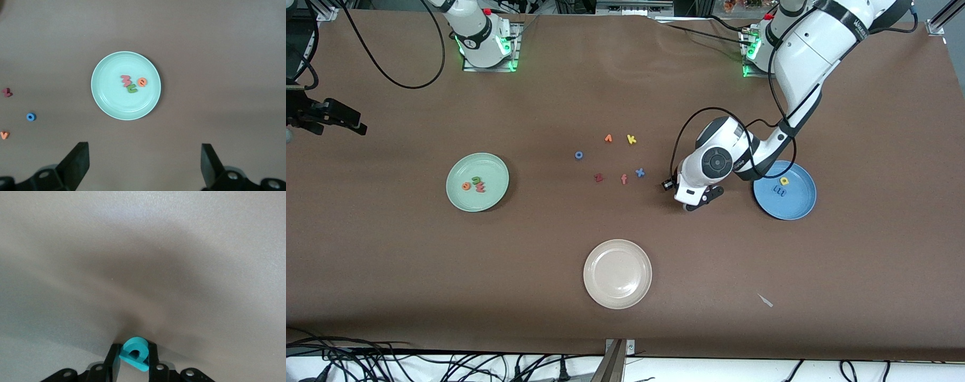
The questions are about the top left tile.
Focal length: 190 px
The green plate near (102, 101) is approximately 200 millimeters in width.
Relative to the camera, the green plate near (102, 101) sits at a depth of 561 millimeters.
